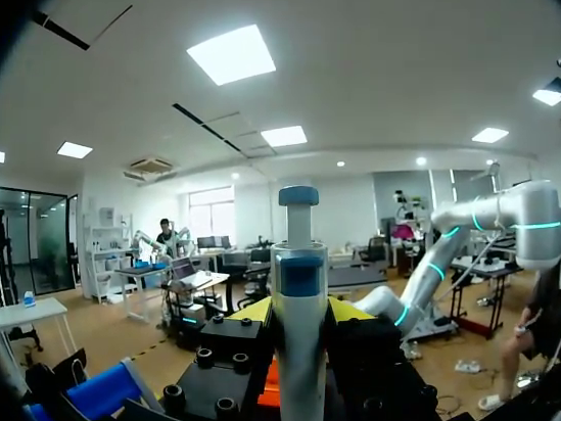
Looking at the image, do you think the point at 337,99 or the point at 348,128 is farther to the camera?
the point at 348,128

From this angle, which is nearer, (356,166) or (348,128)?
(348,128)

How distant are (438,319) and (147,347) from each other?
128.05 inches

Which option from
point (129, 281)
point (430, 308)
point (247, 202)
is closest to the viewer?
point (430, 308)

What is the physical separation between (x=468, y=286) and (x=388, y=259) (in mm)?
2102

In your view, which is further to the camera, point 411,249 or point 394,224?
point 394,224

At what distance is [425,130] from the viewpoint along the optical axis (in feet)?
8.94

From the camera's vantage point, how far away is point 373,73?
5.428 ft

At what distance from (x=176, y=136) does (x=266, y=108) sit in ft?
4.54

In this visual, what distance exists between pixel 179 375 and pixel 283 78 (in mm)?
2928

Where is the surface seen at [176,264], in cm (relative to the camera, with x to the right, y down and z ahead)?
(-113.4, 56.4, 210.6)

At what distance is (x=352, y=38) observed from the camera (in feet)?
4.08

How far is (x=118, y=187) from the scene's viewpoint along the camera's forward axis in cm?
400.1

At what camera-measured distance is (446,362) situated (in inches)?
42.67

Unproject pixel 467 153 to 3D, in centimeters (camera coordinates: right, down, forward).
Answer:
(391.1, -127.1, 321.6)

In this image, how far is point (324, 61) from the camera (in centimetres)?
157.4

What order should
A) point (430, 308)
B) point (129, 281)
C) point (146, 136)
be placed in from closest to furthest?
1. point (430, 308)
2. point (146, 136)
3. point (129, 281)

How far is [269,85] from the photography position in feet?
6.34

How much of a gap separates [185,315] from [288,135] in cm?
288.7

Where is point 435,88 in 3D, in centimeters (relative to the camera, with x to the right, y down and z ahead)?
(167.2, -139.2, 166.0)

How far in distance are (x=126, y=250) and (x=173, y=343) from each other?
9.744 feet

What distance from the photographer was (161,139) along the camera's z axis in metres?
2.75

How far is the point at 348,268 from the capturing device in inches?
90.61
